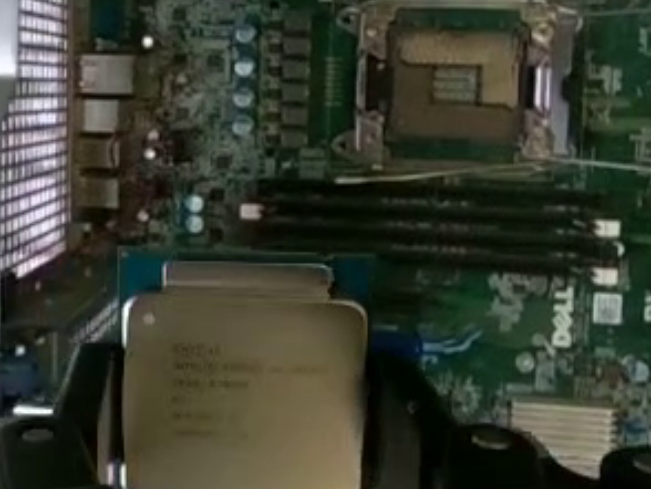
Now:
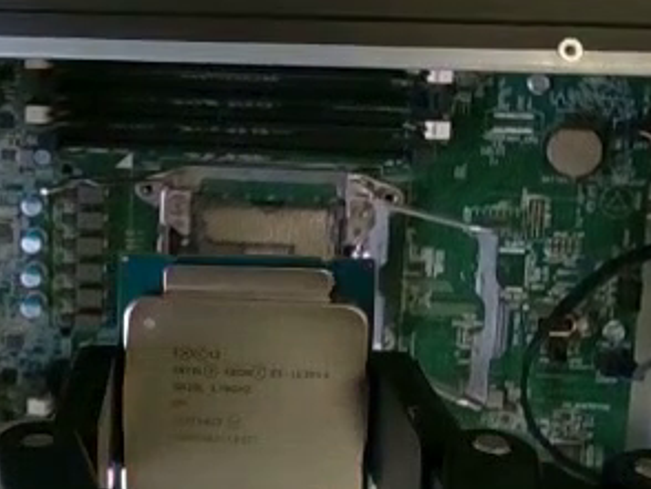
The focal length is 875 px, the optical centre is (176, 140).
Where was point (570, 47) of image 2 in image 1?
out of view
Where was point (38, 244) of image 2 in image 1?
[249, 68]
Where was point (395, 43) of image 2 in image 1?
out of view
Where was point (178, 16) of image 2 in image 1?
out of view
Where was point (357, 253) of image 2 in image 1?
[541, 69]
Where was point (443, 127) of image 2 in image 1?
out of view
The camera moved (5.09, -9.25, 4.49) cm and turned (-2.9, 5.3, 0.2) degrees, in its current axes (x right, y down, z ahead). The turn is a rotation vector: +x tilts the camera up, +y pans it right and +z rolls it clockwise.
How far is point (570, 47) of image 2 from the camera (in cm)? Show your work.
In image 1: out of view, so can't triangulate
Depth by eye ~ 17.9 cm
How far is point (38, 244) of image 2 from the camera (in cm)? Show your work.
In image 1: (249, 68)
Lens distortion: small
Without the rotation = (249, 68) rotated by (2.9, -5.3, -0.2) degrees = (168, 23)
Disparity in y = 23 - 244 = -221 px
Pixels from centre = 23 - 140 = -117 px
Depth = (focal length * move down - pixels from centre * move ahead) / disparity = (875 * (-9.25) - (-117) * 4.49) / (-221) = (-8093.75 - (-525.33)) / (-221) = -7568.42 / (-221) = 34.2 cm
